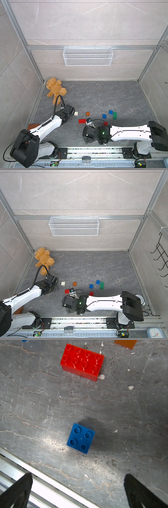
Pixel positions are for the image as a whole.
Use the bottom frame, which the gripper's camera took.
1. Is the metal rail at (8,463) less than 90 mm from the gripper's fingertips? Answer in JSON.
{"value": false}
